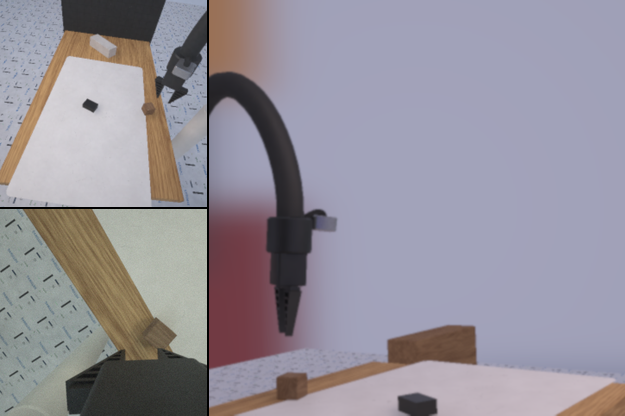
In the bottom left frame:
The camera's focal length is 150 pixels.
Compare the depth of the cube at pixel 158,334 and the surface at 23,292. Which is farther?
The surface at 23,292

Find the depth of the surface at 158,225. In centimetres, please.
22.1 centimetres

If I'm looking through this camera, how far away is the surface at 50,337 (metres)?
1.246 metres

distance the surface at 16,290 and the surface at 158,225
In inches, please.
48.8 inches

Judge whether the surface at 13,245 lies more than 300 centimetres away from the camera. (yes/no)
No

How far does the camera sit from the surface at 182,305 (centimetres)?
22.8 centimetres

